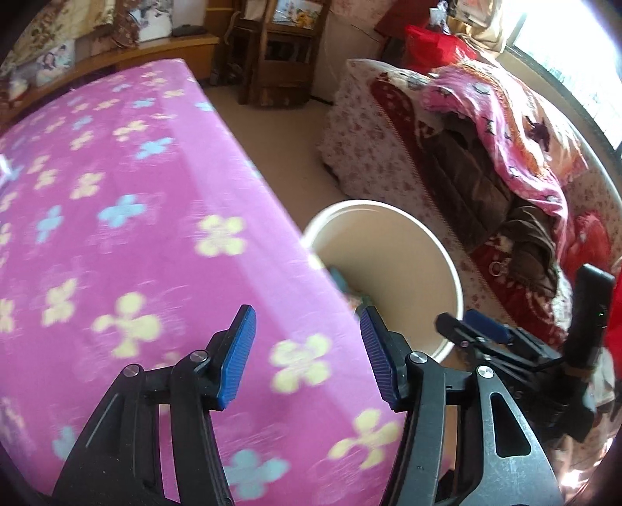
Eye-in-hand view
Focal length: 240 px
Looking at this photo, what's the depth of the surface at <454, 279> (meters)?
0.335 meters
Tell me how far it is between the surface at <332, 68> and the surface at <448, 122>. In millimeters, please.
1122 millimeters
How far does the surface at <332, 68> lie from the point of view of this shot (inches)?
45.1 inches
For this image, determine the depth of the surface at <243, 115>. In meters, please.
1.085 meters
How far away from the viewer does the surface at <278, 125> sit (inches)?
43.1 inches
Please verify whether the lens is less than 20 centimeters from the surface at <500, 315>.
no
